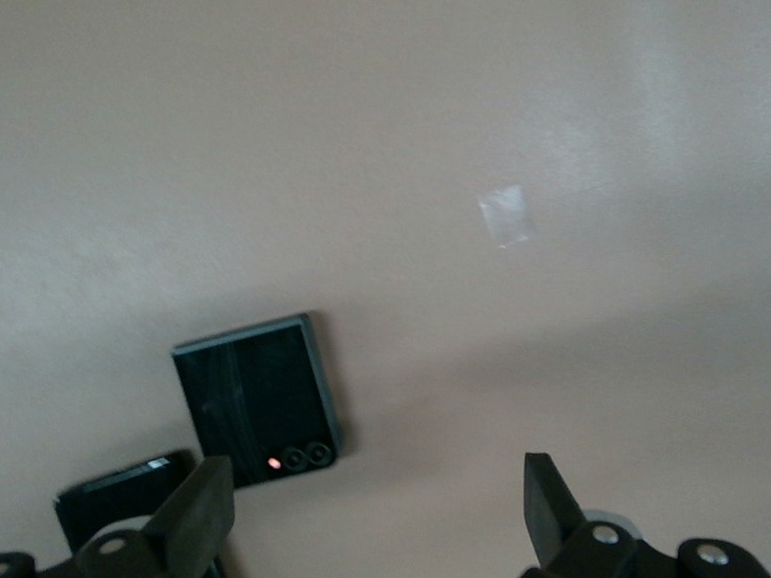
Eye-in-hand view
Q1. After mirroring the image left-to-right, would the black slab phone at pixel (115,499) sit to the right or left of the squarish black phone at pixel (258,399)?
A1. right

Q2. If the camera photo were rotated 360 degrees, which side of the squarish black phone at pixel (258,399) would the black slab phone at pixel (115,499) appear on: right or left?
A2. left

